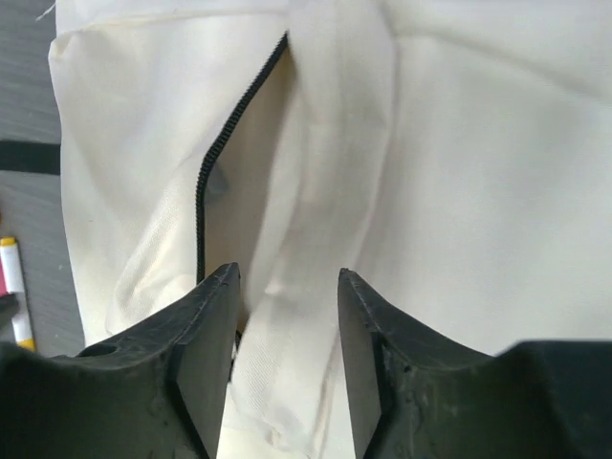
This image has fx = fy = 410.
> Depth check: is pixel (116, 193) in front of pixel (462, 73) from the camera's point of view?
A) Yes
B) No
B
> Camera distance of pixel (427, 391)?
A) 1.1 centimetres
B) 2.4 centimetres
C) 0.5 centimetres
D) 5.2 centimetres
D
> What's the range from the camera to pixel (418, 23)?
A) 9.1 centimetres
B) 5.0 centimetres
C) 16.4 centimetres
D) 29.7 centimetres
C
